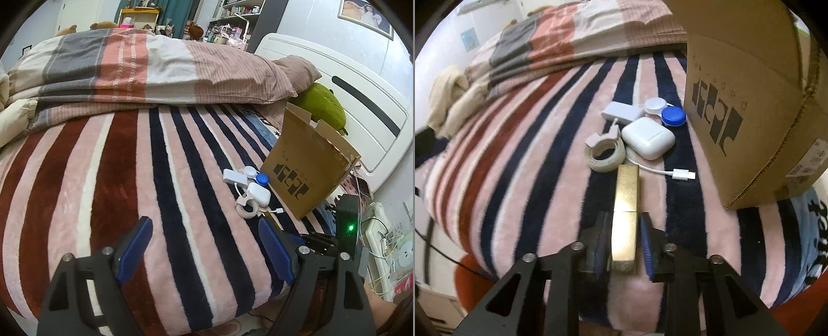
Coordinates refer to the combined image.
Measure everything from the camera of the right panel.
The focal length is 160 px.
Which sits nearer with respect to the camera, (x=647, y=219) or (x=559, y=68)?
(x=647, y=219)

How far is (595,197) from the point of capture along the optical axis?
13.8cm

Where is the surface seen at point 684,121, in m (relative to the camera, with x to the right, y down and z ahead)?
(0.073, -0.064, 0.166)

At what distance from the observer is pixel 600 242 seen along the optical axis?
0.283 ft

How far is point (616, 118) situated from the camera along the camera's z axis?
188 mm

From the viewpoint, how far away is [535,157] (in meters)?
0.178

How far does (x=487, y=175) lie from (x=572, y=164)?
0.152 metres

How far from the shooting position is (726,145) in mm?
98

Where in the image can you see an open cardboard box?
[750, 103]

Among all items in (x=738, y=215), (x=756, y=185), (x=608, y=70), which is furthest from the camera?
(x=608, y=70)

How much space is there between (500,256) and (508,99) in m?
0.446

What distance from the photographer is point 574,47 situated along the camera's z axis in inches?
13.14

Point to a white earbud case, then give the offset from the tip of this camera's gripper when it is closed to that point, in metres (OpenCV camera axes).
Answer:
(648, 140), offset (0.025, -0.070, 0.018)

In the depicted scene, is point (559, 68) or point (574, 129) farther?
point (559, 68)

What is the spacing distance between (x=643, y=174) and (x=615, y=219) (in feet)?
0.173

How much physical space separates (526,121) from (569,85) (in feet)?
0.438

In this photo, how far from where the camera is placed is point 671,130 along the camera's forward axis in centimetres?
17.0

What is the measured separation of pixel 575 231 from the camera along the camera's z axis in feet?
0.403

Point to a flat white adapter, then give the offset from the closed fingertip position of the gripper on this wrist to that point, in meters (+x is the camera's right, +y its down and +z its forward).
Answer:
(622, 112), offset (0.001, -0.116, 0.058)

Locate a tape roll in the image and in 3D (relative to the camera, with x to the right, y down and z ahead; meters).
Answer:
(604,156), at (-0.016, -0.020, 0.159)

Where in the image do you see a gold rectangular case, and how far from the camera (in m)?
[625, 203], 0.117 m

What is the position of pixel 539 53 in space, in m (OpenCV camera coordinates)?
(-0.251, -0.380, 0.331)
